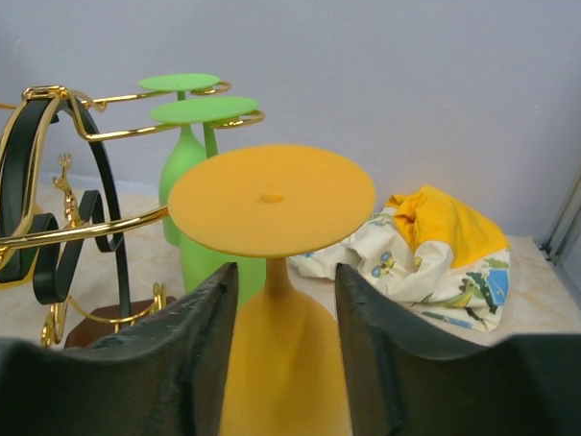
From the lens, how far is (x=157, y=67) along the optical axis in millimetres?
619

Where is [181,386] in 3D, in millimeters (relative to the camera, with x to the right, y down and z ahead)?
(-22, 34, 74)

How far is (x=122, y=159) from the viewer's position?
71.8 centimetres

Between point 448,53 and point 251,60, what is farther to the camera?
point 251,60

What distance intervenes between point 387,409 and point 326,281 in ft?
1.461

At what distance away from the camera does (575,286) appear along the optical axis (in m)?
0.563

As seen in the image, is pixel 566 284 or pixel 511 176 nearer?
pixel 566 284

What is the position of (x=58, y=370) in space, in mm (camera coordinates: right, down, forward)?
(-25, 16, 40)

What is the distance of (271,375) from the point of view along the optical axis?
149 mm

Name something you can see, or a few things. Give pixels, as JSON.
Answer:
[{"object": "orange wine glass", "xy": [271, 201]}]

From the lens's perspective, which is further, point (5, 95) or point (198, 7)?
point (5, 95)

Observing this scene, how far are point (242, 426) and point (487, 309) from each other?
39.0 centimetres

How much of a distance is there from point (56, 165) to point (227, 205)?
768mm

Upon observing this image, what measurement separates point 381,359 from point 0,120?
34.73 inches

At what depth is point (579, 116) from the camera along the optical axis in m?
0.548

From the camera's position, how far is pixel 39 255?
0.182 m

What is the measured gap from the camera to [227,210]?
0.414ft

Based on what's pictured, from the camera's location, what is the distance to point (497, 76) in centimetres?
54.1
